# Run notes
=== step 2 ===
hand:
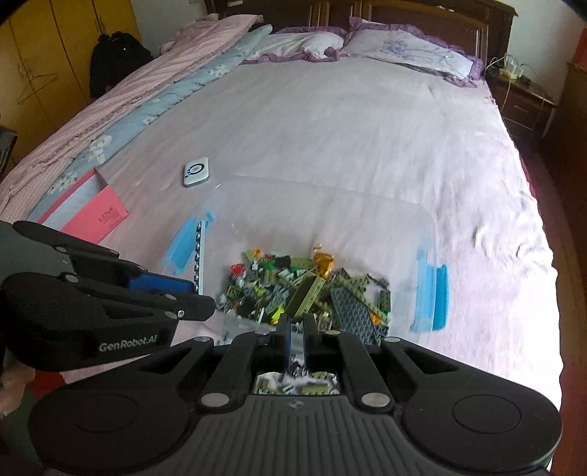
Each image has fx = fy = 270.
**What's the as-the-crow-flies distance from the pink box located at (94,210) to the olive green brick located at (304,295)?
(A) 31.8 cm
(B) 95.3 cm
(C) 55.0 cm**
(C) 55.0 cm

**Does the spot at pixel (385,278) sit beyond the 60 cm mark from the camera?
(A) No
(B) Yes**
(A) No

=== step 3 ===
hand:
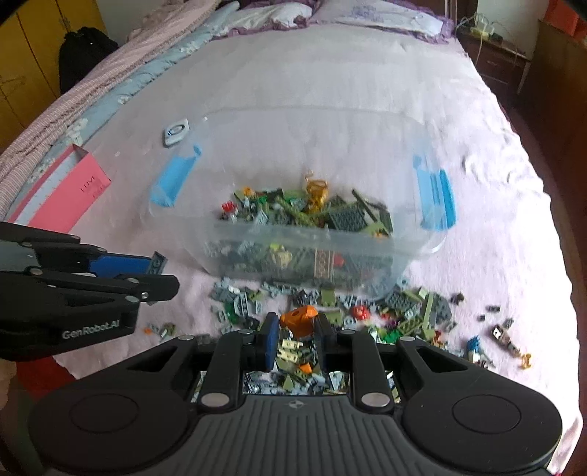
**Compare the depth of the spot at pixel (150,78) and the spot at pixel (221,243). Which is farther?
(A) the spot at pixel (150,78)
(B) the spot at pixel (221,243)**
(A) the spot at pixel (150,78)

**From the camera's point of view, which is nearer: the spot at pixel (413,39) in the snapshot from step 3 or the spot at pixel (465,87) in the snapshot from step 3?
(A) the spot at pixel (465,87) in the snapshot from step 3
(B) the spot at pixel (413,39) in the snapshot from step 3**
(A) the spot at pixel (465,87) in the snapshot from step 3

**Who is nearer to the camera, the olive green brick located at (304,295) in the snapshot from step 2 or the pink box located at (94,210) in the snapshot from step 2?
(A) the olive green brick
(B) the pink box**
(A) the olive green brick

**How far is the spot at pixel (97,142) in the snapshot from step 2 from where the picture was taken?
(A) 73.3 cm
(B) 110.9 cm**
(A) 73.3 cm

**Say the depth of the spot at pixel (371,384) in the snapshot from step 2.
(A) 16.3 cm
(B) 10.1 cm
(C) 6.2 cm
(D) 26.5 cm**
(C) 6.2 cm

